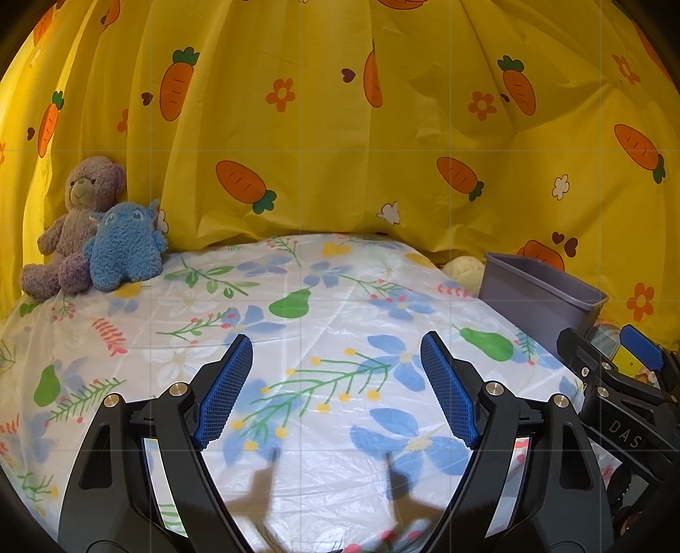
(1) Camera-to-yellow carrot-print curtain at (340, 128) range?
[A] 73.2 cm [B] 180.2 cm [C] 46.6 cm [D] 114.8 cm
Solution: [C]
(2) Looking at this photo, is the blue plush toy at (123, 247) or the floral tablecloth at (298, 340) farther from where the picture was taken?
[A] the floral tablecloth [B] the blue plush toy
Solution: [B]
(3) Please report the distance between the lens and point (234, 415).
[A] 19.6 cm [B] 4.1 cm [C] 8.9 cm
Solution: [A]
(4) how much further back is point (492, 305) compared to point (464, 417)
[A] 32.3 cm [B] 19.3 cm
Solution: [A]
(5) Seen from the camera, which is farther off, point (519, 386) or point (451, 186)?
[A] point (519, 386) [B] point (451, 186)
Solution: [B]
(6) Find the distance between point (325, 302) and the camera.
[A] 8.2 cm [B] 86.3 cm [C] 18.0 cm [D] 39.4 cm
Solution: [D]
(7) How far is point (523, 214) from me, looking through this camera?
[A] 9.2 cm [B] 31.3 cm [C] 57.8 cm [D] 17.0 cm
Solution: [C]
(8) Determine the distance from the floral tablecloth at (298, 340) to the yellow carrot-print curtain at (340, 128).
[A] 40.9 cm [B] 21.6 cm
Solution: [A]
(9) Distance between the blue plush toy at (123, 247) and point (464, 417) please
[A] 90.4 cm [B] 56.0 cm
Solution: [B]
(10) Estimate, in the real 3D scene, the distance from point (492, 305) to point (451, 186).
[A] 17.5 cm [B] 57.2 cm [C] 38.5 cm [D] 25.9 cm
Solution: [C]
